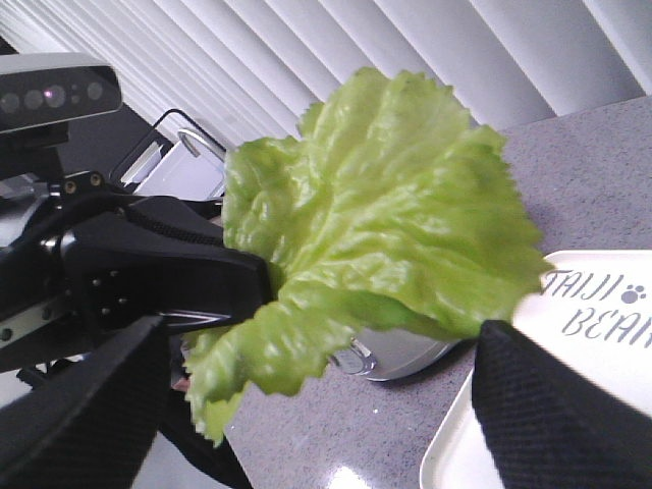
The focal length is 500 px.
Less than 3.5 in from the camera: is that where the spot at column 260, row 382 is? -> No
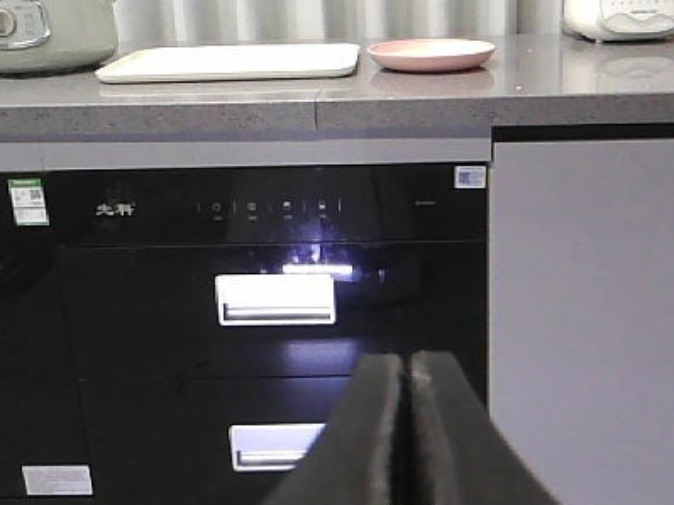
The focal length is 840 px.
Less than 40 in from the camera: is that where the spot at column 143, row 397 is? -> No
